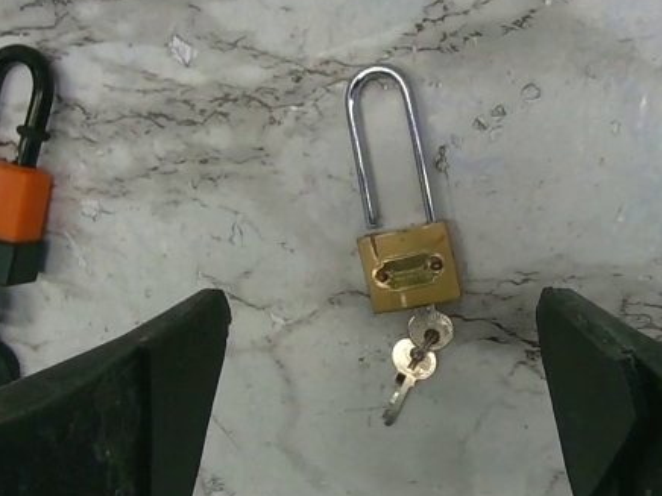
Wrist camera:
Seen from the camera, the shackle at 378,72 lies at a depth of 195 millimetres.
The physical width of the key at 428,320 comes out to 14 millimetres.
